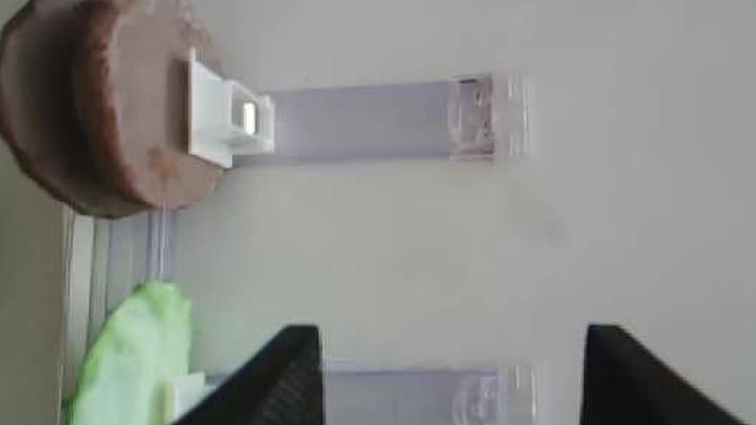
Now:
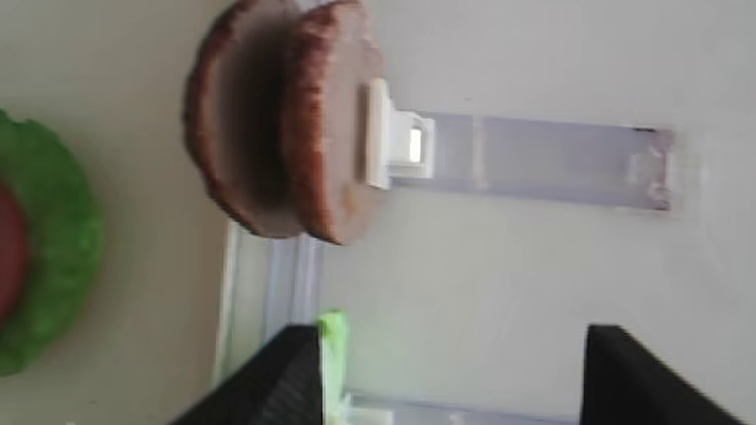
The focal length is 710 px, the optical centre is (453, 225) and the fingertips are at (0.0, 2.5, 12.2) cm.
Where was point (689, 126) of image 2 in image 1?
[507, 72]
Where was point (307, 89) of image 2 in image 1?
[94, 47]
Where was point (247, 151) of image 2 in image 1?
[58, 124]
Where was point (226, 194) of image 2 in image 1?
[35, 166]
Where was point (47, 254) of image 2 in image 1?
out of view
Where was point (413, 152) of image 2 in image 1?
[247, 125]
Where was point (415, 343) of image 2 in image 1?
[266, 315]
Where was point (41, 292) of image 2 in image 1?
out of view
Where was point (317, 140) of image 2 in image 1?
[107, 96]
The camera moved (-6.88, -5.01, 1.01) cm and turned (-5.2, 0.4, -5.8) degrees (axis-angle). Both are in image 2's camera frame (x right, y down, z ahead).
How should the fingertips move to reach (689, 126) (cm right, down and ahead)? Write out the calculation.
Match in image 1: (507, 72)
Lens distortion: small
Corrected for the turn = (507, 72) rotated by (5.2, -0.4, 5.8) degrees = (522, 9)
Disparity in x = 522 - 689 = -167 px
Pixels from centre = 522 - 453 = 69 px
Depth = (focal length * move right - pixels from centre * move ahead) / disparity = (710 * (-6.88) - 69 * 1.01) / (-167) = (-4884.8 - 69.69) / (-167) = -4954.49 / (-167) = 29.7 cm
Right of the camera = (x - centre x) * depth / focal length = (689 - 453) * 29.7 / 710 = 9.9 cm
Down from the camera = (y - centre y) * depth / focal length = (126 - 225) * 29.7 / 710 = -4.1 cm
Offset = (right, down, depth) - fingertips = (9.9, -4.1, 29.7) - (0.0, 2.5, 12.2) = (9.9, -6.6, 17.5) cm
Between the fingers? no
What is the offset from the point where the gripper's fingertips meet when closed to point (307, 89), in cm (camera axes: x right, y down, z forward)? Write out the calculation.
Match in image 1: (94, 47)
Lens distortion: small
Corrected for the turn = (94, 47) rotated by (5.2, -0.4, 5.8) degrees = (101, -61)
Disparity in x = 101 - 307 = -206 px
Pixels from centre = 101 - 453 = -352 px
Depth = (focal length * move right - pixels from centre * move ahead) / disparity = (710 * (-6.88) - (-352) * 1.01) / (-206) = (-4884.8 - (-355.52)) / (-206) = -4529.28 / (-206) = 22.0 cm
Right of the camera = (x - centre x) * depth / focal length = (307 - 453) * 22.0 / 710 = -4.5 cm
Down from the camera = (y - centre y) * depth / focal length = (89 - 225) * 22.0 / 710 = -4.2 cm
Offset = (right, down, depth) - fingertips = (-4.5, -4.2, 22.0) - (0.0, 2.5, 12.2) = (-4.5, -6.7, 9.8) cm
Between the fingers? no
